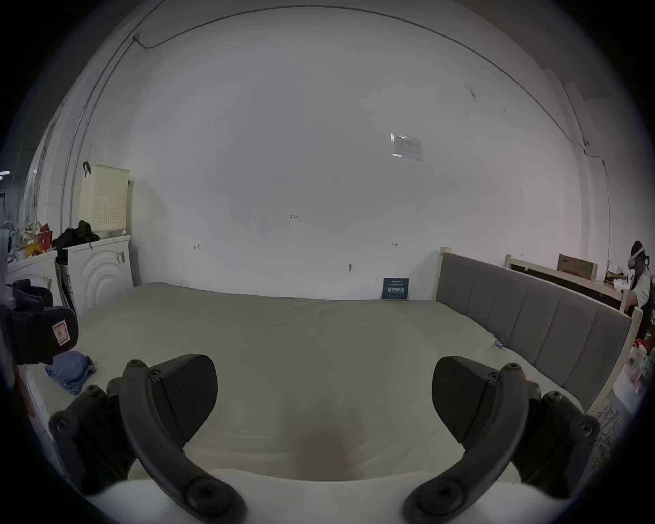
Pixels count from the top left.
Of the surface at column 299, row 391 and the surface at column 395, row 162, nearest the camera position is the surface at column 299, row 391.
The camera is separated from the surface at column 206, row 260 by 107.5 cm.
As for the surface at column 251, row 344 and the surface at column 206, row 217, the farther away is the surface at column 206, row 217.
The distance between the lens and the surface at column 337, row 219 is 109.2 cm.
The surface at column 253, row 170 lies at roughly 99.9 cm from the camera.
